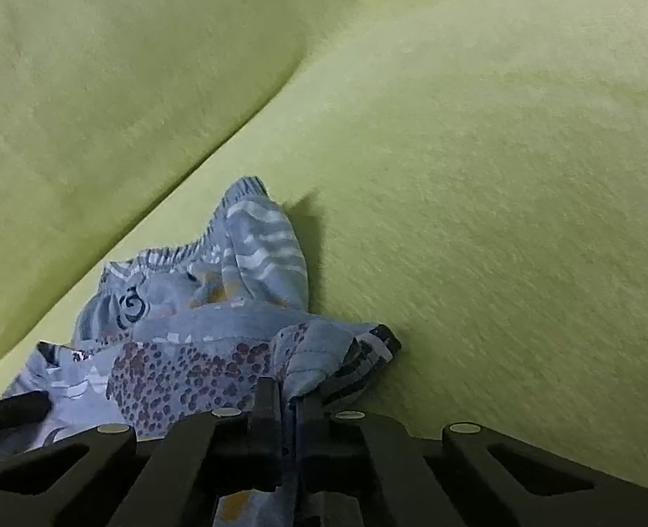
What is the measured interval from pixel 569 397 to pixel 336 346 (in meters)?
0.07

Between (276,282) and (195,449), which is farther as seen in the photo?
(276,282)

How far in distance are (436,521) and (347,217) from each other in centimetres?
20.5

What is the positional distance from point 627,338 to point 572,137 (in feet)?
0.32

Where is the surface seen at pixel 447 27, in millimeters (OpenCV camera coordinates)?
(95, -177, 364)

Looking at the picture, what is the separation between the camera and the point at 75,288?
511mm

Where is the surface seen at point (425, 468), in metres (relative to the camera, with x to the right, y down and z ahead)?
(0.016, 0.031, 0.076)

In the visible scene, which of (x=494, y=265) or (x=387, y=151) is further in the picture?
(x=387, y=151)

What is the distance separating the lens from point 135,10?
0.50 meters

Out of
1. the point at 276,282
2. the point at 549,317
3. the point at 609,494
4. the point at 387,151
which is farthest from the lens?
the point at 387,151

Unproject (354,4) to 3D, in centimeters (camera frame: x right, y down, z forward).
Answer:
(4.0, -30.3, 56.9)

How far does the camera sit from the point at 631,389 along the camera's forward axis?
0.386 ft

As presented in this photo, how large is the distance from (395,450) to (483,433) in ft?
0.06

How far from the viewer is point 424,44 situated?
1.205 feet

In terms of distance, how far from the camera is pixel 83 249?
51.9 centimetres

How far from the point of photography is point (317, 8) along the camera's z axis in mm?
562

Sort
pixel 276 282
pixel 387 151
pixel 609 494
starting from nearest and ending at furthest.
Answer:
pixel 609 494 → pixel 276 282 → pixel 387 151

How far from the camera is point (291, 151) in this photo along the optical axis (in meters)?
0.38

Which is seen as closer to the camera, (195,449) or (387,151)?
(195,449)

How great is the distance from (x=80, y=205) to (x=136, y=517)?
1.688ft

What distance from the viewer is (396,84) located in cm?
34.2

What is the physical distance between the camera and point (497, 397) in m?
0.14

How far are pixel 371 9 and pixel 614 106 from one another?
0.42 m
